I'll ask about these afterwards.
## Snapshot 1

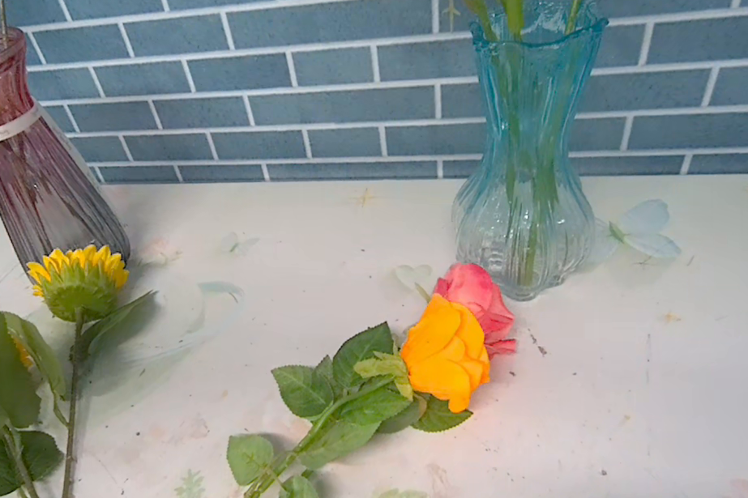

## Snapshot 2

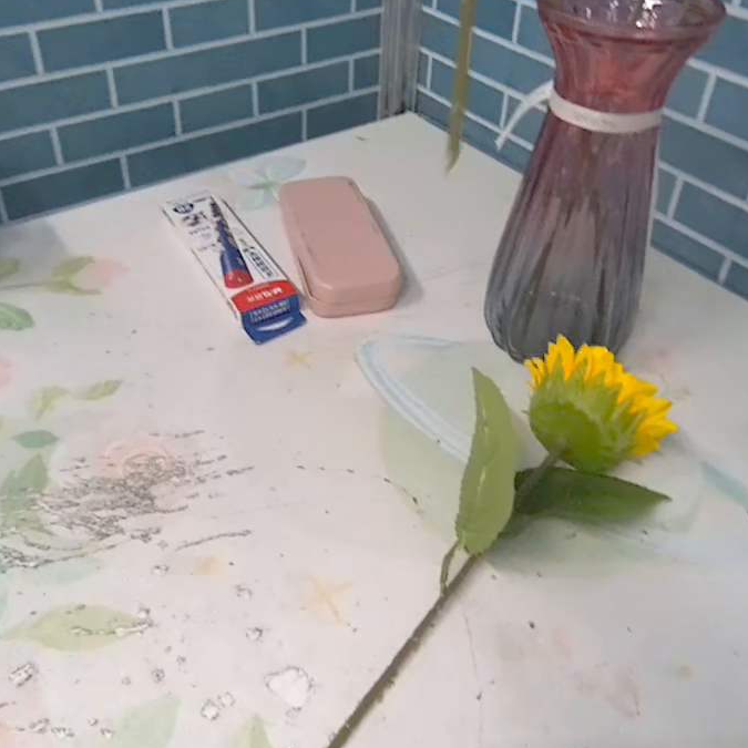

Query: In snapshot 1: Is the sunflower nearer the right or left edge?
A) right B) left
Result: B
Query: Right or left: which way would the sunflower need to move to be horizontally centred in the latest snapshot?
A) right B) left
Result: B
